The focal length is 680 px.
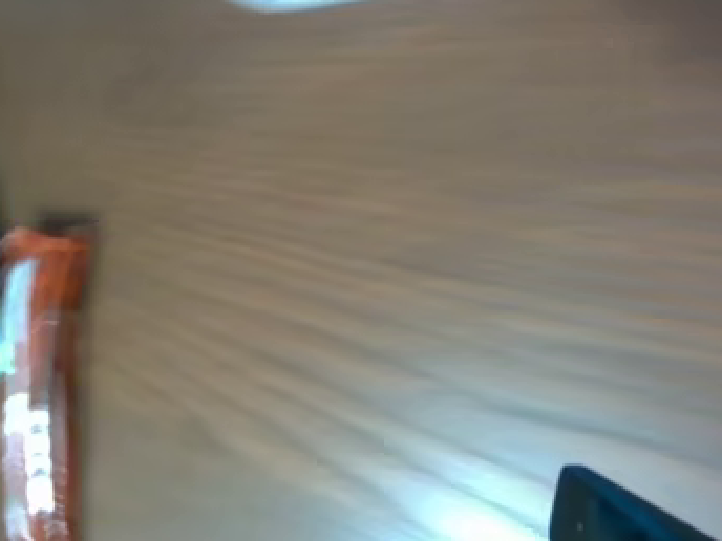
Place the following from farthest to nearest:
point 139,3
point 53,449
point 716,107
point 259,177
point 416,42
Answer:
point 53,449 > point 139,3 > point 259,177 > point 416,42 > point 716,107

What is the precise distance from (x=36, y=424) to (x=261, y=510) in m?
0.13

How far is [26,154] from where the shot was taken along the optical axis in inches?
12.89

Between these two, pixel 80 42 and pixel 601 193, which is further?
pixel 80 42

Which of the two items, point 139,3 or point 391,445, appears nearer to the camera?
point 391,445

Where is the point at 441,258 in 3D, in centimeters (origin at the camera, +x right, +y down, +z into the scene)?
(2.5, -0.4, 23.1)

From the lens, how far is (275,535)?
0.27 metres

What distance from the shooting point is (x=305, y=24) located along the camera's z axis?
0.822 feet

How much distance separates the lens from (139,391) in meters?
0.30

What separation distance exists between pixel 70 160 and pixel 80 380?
108mm

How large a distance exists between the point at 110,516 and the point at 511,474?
7.68 inches

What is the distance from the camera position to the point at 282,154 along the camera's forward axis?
25.8cm

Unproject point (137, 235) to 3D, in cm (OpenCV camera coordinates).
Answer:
(-10.0, -1.6, 29.4)

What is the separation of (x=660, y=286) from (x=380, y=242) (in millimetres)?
85

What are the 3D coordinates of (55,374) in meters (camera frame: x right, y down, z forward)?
(-0.149, 0.051, 0.313)

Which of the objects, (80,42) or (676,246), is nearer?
(676,246)

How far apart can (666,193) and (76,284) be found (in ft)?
0.80

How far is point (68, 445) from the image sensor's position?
32.2 cm

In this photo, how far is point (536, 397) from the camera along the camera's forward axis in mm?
220

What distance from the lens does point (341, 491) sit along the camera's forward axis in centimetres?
25.2

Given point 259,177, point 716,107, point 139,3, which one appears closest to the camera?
point 716,107

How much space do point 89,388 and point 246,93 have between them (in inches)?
6.36

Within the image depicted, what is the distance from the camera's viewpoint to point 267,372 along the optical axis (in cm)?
26.5
